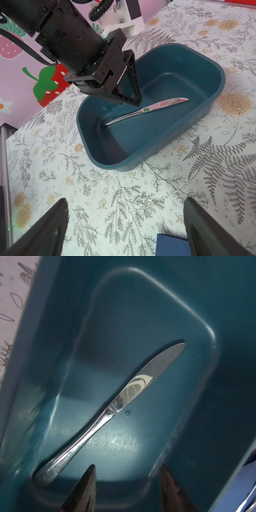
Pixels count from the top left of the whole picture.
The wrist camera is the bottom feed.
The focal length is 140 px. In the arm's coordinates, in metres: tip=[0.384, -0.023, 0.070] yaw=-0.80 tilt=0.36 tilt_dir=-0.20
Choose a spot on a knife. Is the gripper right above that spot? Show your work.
Knife: pixel (118, 402)
Going straight down, the gripper lands at: (111, 429)
Gap right in the image ≈ 0.007 m
Gap up in the image ≈ 0.028 m
Image right, in the arm's axes = (cos(yaw), sin(yaw)) = (cos(-0.80), sin(-0.80)) = (0.697, -0.717)
Image up, in the arm's axes = (-sin(yaw), cos(yaw)) = (0.717, 0.697)
Move = gap right × image right + gap up × image up = 0.007 × (0.697, -0.717) + 0.028 × (0.717, 0.697) = (0.025, 0.014) m
Goal = tip + move = (0.384, -0.023) + (0.025, 0.014) = (0.409, -0.009) m
Distance to move = √(0.025² + 0.014²) = 0.029 m
Lined up (within 0.02 m)? 0.029 ≥ 0.02, so no
